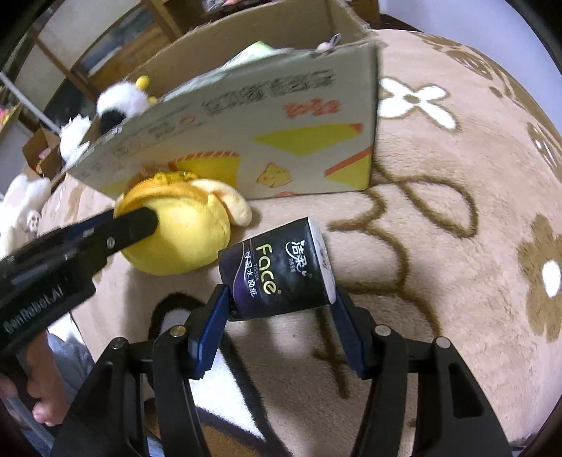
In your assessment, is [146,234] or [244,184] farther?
[244,184]

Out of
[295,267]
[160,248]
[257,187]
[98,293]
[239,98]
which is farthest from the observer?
[98,293]

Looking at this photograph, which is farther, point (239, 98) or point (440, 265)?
point (440, 265)

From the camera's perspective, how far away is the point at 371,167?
122 millimetres

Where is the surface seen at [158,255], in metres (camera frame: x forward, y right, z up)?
(0.129, -0.082, -0.015)

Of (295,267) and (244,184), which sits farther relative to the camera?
(244,184)

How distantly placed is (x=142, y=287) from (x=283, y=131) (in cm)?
19.5

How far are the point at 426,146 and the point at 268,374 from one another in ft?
0.692

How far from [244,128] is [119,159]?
9.1 centimetres

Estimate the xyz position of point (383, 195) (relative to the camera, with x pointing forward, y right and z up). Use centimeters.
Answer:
(13.8, 7.2, 2.6)

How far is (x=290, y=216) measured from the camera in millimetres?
158

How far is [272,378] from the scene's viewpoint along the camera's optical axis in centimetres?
12.6

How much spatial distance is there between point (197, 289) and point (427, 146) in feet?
0.725

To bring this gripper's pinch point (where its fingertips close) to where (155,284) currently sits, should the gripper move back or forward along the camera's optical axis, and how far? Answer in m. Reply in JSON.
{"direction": "forward", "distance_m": 0.049}

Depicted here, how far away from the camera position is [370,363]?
0.061 metres

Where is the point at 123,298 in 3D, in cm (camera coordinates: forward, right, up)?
(18.6, -17.4, -7.3)

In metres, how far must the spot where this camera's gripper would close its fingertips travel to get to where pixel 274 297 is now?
0.026

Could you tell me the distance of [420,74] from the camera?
6.29 inches

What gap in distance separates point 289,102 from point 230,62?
0.269ft

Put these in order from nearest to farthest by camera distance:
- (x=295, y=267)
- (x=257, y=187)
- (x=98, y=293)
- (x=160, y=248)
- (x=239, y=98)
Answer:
(x=239, y=98) → (x=295, y=267) → (x=160, y=248) → (x=257, y=187) → (x=98, y=293)

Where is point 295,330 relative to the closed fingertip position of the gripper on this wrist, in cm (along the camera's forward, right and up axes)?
(0.3, 0.9, -2.7)

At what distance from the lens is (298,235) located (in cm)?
10.4

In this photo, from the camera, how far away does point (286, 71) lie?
0.206 ft

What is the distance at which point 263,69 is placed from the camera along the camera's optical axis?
62mm

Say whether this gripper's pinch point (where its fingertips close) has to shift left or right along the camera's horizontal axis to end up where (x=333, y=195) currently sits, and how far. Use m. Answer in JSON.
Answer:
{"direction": "right", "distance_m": 0.037}

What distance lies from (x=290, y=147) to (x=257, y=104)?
34mm

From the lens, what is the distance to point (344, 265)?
0.444 ft
